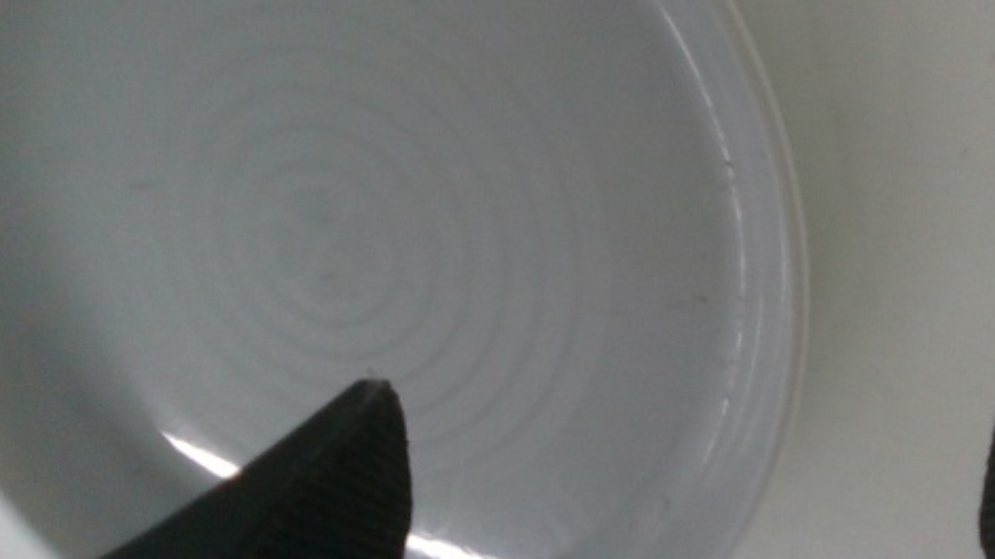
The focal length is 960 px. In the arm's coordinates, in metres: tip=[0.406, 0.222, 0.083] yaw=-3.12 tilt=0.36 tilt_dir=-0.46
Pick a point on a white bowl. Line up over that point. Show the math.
White bowl: pixel (375, 136)
Going straight down, the gripper lands at: (798, 303)
Offset right in the image ≈ -0.085 m
Offset up in the image ≈ 0.031 m
Image right, in the arm's axes = (cos(yaw), sin(yaw)) = (cos(-3.12), sin(-3.12)) = (-1.000, -0.022)
Image up, in the arm's axes = (-sin(yaw), cos(yaw)) = (0.022, -1.000)
Move = offset right × image right + offset up × image up = -0.085 × (-1.000, -0.022) + 0.031 × (0.022, -1.000) = (0.086, -0.029) m
Target = tip + move = (0.406, 0.222) + (0.086, -0.029) = (0.492, 0.193) m
Length of the move = √(0.086² + (-0.029)²) = 0.091 m
Already lined up (within 0.02 m)? 0.091 ≥ 0.02, so no
